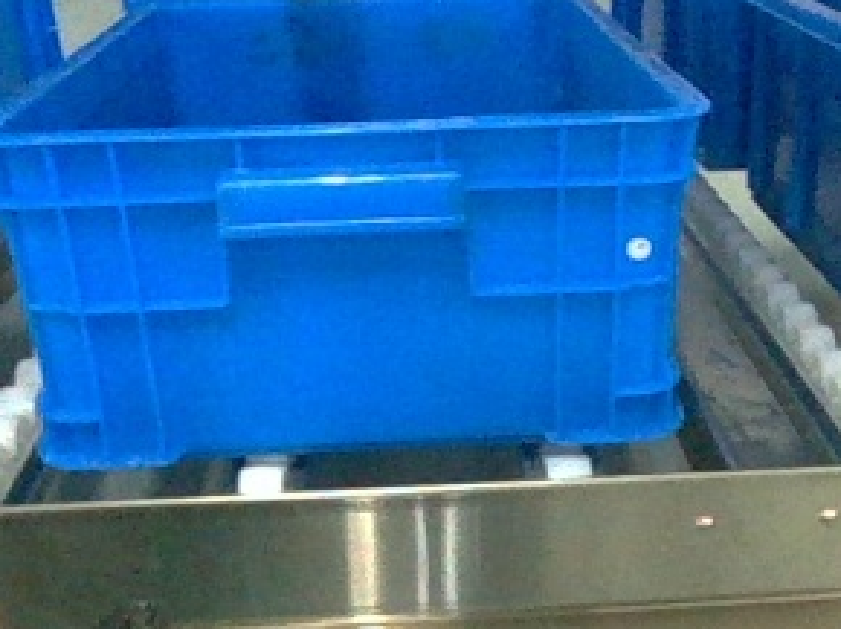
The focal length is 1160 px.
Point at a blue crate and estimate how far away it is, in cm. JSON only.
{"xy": [311, 218], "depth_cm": 50.9}
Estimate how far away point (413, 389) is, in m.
0.57
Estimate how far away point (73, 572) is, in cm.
48.4
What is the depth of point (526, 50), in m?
0.94
